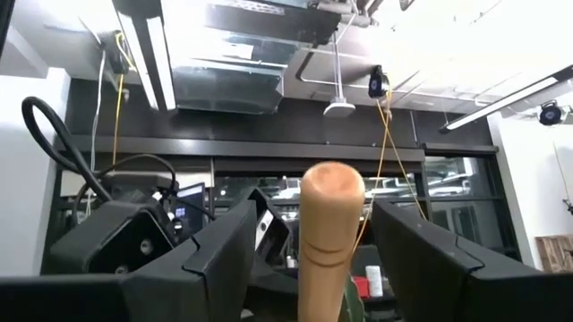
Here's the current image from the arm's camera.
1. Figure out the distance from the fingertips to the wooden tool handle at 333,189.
Looks like 3.4 cm.
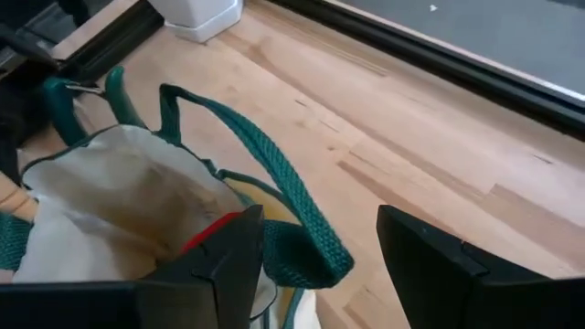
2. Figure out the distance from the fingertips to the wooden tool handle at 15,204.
Looks like 17.2 cm.
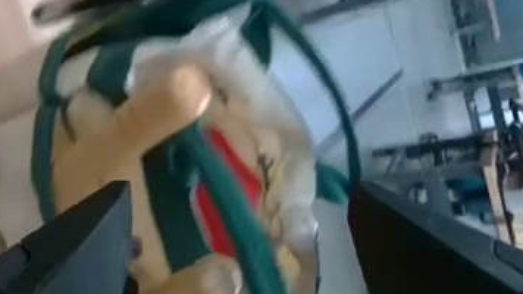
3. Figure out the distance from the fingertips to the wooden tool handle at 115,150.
Looks like 7.7 cm.
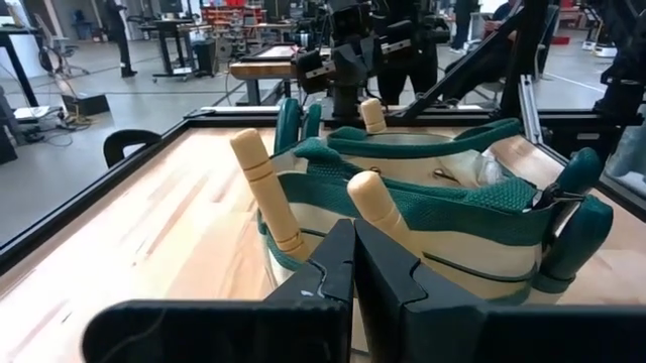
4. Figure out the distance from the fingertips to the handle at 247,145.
Looks like 9.4 cm.
